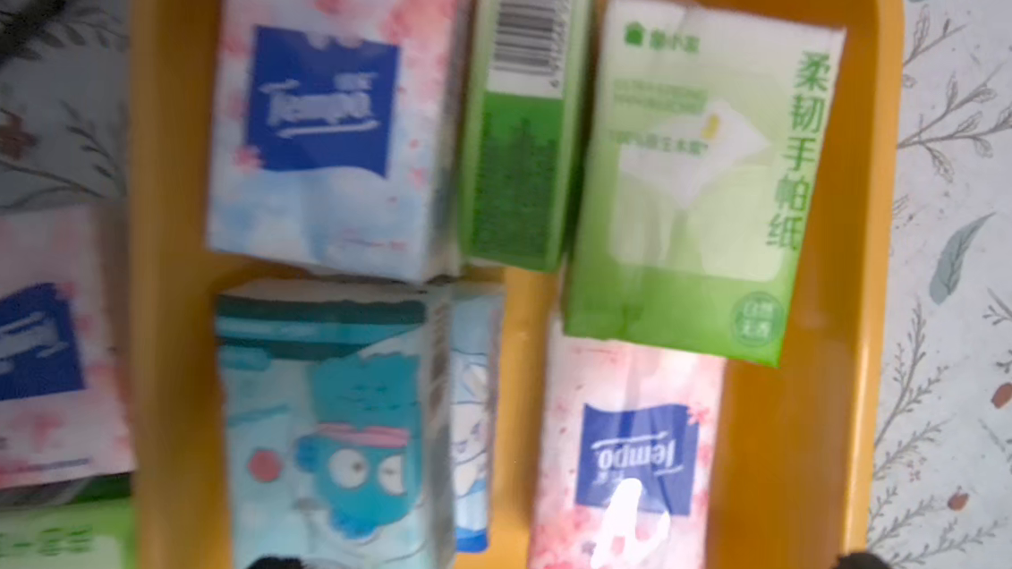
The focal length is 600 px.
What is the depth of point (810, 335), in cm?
14.3
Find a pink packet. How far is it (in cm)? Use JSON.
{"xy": [632, 399], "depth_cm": 16.3}
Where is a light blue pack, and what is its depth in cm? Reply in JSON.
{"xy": [334, 354], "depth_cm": 13.5}
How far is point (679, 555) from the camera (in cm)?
16.8
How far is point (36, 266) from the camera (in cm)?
16.8
